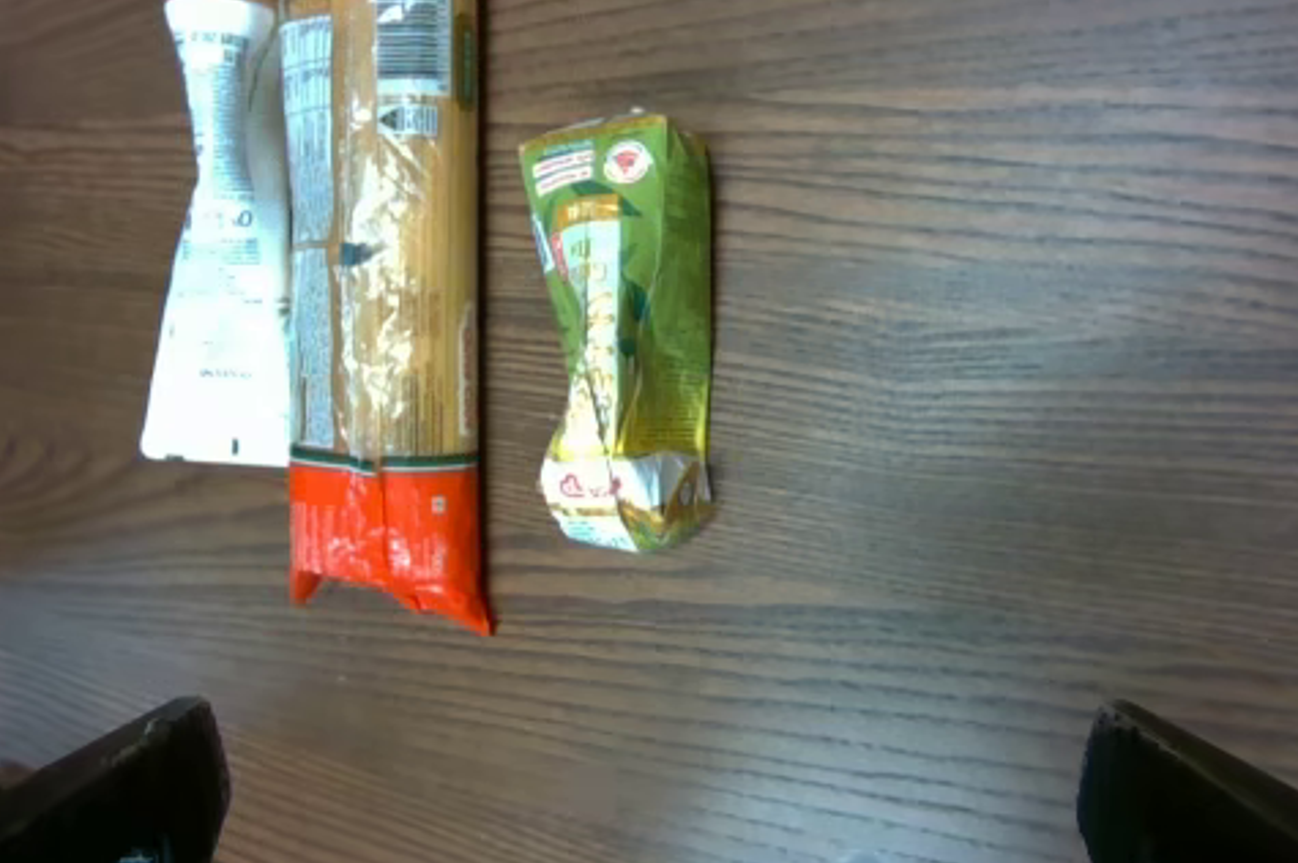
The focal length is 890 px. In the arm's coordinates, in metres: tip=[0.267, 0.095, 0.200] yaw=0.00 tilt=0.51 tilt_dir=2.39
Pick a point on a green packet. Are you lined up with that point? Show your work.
Green packet: pixel (616, 173)
Going straight down, the gripper lands at: (894, 481)
Error right in the image ≈ -0.081 m
Error up in the image ≈ 0.096 m
Image right, in the arm's axes = (cos(yaw), sin(yaw)) = (cos(0.00), sin(0.00)) = (1.000, 0.000)
Image up, in the arm's axes = (-sin(yaw), cos(yaw)) = (0.000, 1.000)
Move = error right · image right + error up · image up = -0.081 · (1.000, 0.000) + 0.096 · (0.000, 1.000) = (-0.081, 0.096) m
Target = tip + move = (0.267, 0.095) + (-0.081, 0.096) = (0.186, 0.191) m
Distance to move = √((-0.081)² + 0.096²) = 0.126 m
Lined up (within 0.02 m)? 0.126 ≥ 0.02, so no
